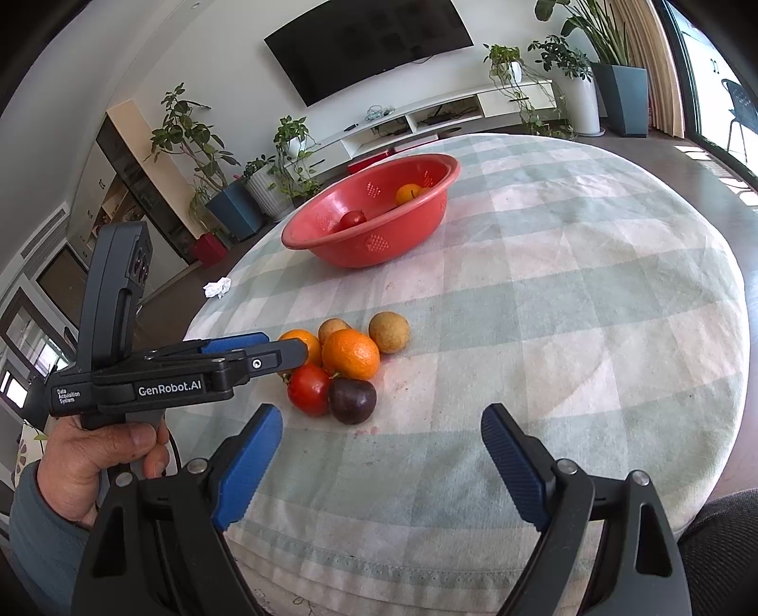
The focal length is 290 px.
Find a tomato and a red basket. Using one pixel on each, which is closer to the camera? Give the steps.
Tomato: at (309, 381), depth: about 17.4 cm
Red basket: at (393, 230), depth: about 22.5 cm
Depths: 17.4 < 22.5
Closer: tomato
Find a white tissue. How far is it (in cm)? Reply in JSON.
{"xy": [214, 289], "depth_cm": 41.2}
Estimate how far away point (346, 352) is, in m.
0.172
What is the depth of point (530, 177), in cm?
27.2
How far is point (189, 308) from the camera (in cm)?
210.4
